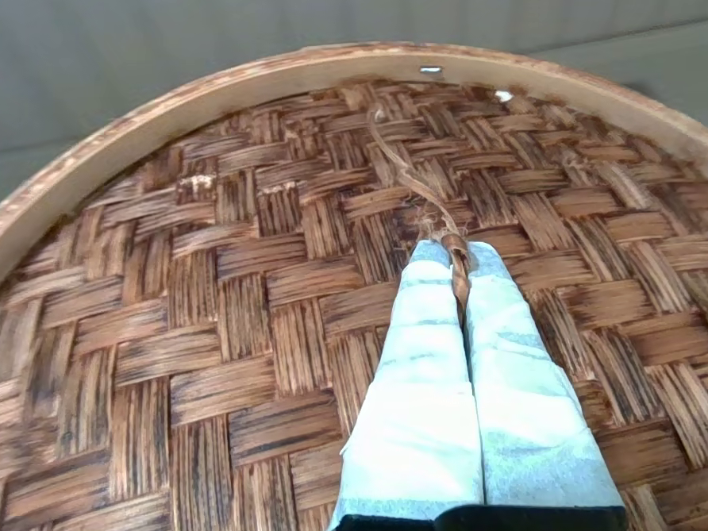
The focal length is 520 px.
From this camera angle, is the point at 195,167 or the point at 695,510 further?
the point at 195,167

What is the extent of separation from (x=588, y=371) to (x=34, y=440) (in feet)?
0.47

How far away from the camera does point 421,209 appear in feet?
0.57

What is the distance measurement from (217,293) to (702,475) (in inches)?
5.45

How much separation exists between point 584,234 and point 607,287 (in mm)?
21

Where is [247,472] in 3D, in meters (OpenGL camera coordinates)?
(-0.025, -0.050, -0.127)

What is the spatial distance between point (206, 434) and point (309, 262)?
5.8 cm

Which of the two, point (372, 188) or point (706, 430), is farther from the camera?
point (372, 188)

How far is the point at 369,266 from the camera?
160 mm

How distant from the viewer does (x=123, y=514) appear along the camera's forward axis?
125mm

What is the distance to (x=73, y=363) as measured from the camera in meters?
0.15

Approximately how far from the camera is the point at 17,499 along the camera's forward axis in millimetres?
131

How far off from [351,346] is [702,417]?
94mm

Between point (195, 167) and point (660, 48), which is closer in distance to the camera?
point (195, 167)

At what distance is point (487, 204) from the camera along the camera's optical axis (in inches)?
6.79

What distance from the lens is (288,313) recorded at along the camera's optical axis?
0.15m

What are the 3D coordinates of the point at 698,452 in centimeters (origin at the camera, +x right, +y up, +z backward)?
(8.5, -4.6, -11.8)

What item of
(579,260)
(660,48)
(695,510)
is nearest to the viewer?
(695,510)

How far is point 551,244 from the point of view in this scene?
0.524 ft

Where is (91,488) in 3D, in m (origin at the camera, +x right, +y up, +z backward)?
(-0.062, -0.054, -0.130)

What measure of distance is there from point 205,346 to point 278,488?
4.6 centimetres

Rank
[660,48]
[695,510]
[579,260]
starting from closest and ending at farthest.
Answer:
[695,510] < [579,260] < [660,48]

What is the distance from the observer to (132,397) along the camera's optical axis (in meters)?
0.14
